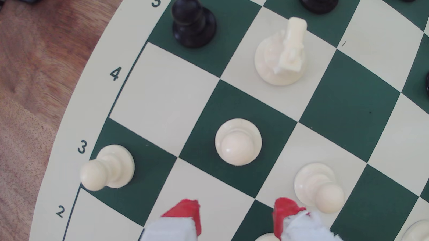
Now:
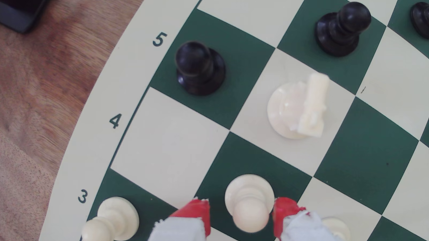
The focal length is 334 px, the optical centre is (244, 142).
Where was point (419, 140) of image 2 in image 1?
[401, 92]
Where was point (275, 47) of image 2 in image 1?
[262, 5]
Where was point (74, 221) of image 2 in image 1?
[72, 172]
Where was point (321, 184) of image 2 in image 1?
[306, 129]
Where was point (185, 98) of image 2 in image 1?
[179, 50]
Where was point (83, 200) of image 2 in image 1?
[82, 151]
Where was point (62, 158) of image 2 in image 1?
[64, 112]
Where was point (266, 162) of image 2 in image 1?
[254, 108]
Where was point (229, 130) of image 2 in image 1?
[220, 78]
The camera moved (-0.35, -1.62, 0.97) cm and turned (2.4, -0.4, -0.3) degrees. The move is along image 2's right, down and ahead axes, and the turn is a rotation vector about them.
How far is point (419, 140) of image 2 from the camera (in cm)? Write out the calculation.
Match in image 1: (401, 92)
Lens distortion: too large to triangulate
Estimated depth ≈ 12.8 cm
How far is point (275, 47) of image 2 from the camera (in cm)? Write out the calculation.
Match in image 1: (262, 5)
Lens distortion: too large to triangulate
Estimated depth ≈ 12.5 cm
